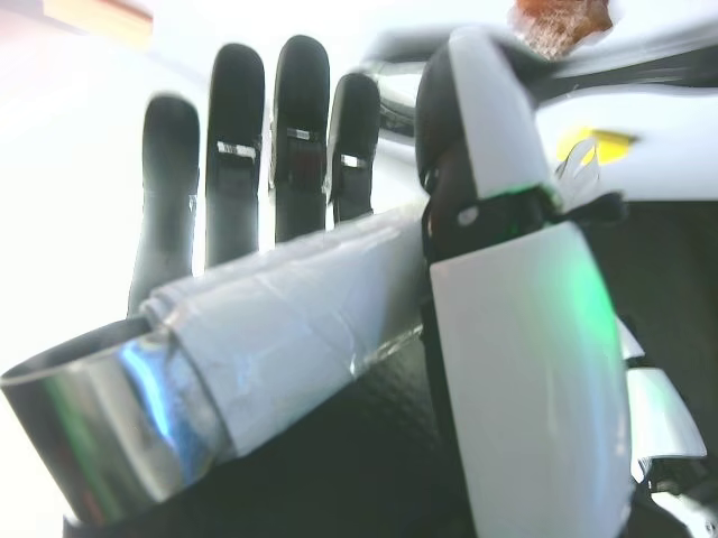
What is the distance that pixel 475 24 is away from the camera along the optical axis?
0.705 feet

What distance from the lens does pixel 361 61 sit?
0.282 meters
